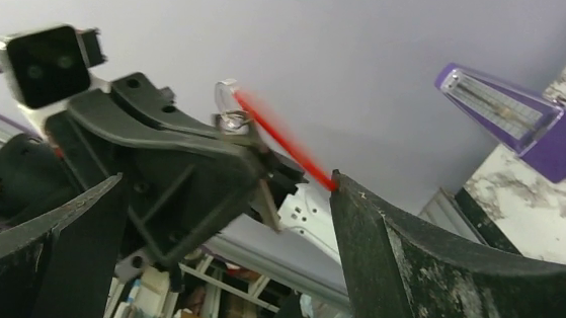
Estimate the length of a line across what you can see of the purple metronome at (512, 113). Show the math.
True size ~ 7.0 cm
Edges: (494, 135), (530, 92)
Size in pixels = sqrt((530 - 494)**2 + (135 - 92)**2) = 56 px
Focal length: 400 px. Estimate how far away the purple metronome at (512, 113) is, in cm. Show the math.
Distance from the camera = focal length * true size / size in pixels = 400 * 7.0 / 56 = 50.0 cm
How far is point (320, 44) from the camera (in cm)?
65.1
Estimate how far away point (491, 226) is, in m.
0.598
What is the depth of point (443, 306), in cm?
6.5
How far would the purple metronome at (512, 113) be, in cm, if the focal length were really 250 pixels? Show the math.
Distance from the camera = focal length * true size / size in pixels = 250 * 7.0 / 56 = 31.2 cm
